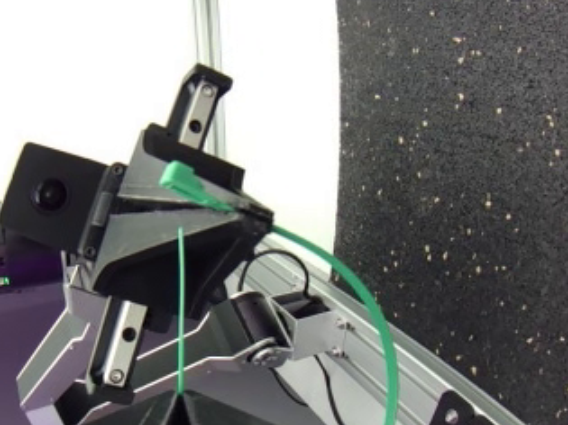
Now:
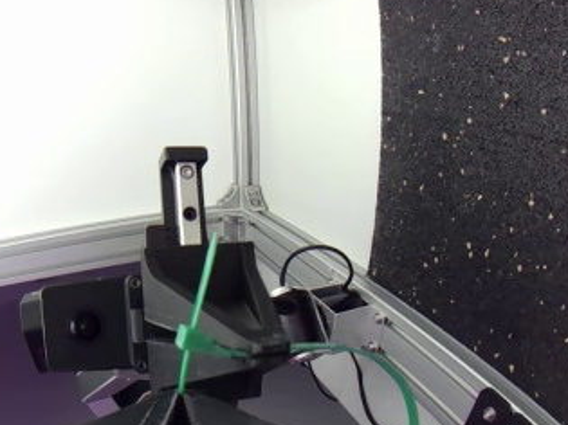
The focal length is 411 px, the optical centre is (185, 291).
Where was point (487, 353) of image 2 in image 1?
[449, 356]
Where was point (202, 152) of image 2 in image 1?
moved
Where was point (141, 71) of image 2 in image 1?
[108, 83]
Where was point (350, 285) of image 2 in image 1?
[311, 290]
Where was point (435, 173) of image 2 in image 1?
[392, 177]
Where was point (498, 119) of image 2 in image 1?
[454, 121]
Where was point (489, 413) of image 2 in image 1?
[451, 415]
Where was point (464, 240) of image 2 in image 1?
[422, 243]
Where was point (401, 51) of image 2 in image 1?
[357, 56]
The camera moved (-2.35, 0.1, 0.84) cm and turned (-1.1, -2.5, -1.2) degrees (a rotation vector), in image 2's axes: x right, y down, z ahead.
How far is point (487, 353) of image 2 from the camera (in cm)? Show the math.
In image 1: (449, 356)
Lens distortion: too large to triangulate
Estimated depth: about 30.9 cm
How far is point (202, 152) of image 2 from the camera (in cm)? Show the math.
In image 1: it moved, so can't triangulate
Estimated depth: about 18.3 cm
